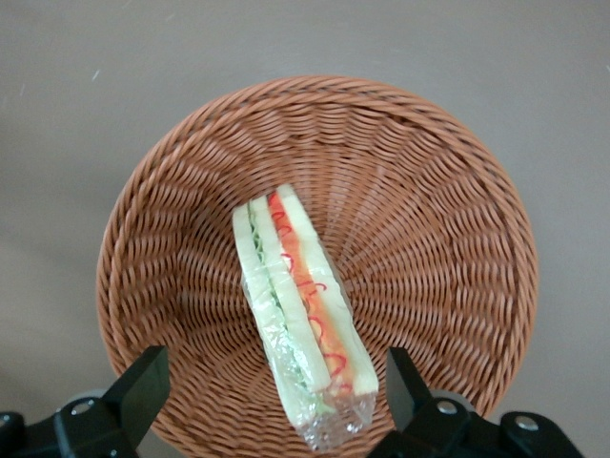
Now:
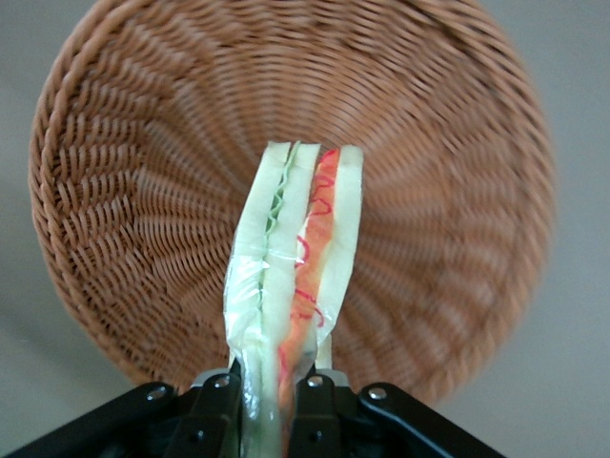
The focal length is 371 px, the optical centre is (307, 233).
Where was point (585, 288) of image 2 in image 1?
[577, 263]
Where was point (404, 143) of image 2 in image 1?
[391, 200]
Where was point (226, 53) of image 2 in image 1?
[227, 177]
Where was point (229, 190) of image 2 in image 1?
hidden
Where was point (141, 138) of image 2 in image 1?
[176, 266]
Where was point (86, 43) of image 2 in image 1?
[125, 213]
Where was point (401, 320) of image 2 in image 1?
[440, 343]
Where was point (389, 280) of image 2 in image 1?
[418, 312]
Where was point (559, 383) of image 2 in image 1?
[592, 349]
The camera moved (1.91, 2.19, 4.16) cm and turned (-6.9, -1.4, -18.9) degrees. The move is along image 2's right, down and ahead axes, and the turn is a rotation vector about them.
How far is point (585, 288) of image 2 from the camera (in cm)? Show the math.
Match in image 1: (577, 263)
Lens distortion: small
Without the rotation = (577, 263) rotated by (6.9, 1.4, 18.9) degrees = (569, 307)
Disparity in y = 307 - 288 = 19 px
Pixels from centre = 307 - 233 = 74 px
Depth = (focal length * move down - pixels from centre * move ahead) / disparity = (371 * 2.19 - 74 * 4.16) / 19 = (812.49 - 307.84) / 19 = 504.65 / 19 = 26.6 cm
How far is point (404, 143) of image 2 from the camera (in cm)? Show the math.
Match in image 1: (391, 200)
Lens distortion: small
Without the rotation = (391, 200) rotated by (6.9, 1.4, 18.9) degrees = (415, 186)
Disparity in y = 186 - 143 = 43 px
Pixels from centre = 186 - 233 = -47 px
Depth = (focal length * move down - pixels from centre * move ahead) / disparity = (371 * 2.19 - (-47) * 4.16) / 43 = (812.49 - (-195.52)) / 43 = 1008.01 / 43 = 23.4 cm
